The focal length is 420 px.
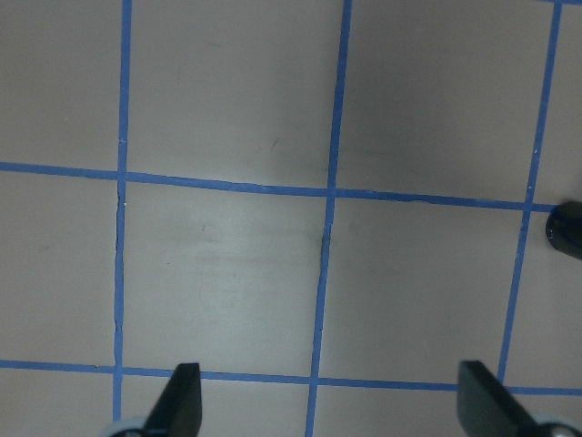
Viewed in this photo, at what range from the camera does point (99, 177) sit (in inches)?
18.93

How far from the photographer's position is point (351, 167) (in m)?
0.493

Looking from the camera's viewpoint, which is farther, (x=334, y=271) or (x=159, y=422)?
(x=334, y=271)

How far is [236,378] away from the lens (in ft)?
1.720

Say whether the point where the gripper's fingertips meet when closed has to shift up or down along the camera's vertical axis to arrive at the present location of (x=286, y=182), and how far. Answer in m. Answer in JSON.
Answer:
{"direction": "up", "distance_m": 0.100}

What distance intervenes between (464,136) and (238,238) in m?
0.292

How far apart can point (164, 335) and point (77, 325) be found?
4.06 inches

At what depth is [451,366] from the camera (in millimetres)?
536

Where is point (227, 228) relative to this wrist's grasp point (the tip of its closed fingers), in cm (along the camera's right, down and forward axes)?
(-9.1, -4.5, 33.6)

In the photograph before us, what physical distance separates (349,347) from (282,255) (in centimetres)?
14.5

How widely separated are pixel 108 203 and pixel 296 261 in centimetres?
22.8

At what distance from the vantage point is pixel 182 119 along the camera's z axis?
476 millimetres

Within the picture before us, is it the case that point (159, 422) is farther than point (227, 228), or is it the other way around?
point (227, 228)

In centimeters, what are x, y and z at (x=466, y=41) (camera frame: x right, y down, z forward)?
(19.5, -20.1, 47.9)

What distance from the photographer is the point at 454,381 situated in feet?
1.770

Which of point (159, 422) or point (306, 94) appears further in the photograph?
point (306, 94)

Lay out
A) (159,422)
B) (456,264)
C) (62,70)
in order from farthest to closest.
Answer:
(456,264)
(62,70)
(159,422)

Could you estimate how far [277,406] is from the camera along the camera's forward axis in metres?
0.532

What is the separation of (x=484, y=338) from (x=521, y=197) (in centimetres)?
18.3

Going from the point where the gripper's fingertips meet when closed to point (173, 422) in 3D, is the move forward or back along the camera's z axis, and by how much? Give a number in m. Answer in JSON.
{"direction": "back", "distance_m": 0.046}

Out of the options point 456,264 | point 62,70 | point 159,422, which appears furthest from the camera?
point 456,264

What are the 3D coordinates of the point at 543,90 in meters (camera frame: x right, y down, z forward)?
(0.291, -0.149, 0.492)

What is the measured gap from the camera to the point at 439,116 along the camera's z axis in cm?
49.0

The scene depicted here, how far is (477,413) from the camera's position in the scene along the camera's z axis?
129mm

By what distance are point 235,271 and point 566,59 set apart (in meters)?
0.460

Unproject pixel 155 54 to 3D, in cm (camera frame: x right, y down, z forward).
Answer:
(-15.4, -18.1, 46.5)

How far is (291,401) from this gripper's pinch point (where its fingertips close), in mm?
411
